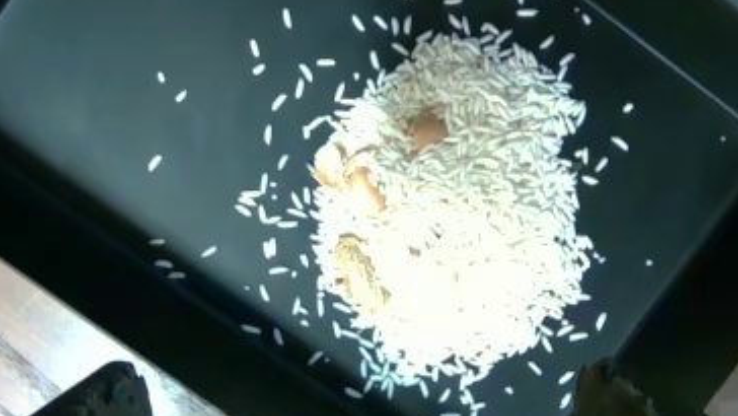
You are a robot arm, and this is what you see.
Input: would 12 inches of forward travel leave the gripper short of the black tray at pixel [90, 37]
Reply YES or NO.
Output: NO.
Input: Tell me how to nudge the arm so it's aiming right at the black tray at pixel [90, 37].
Output: Left by 3.6 inches, up by 0.4 inches.
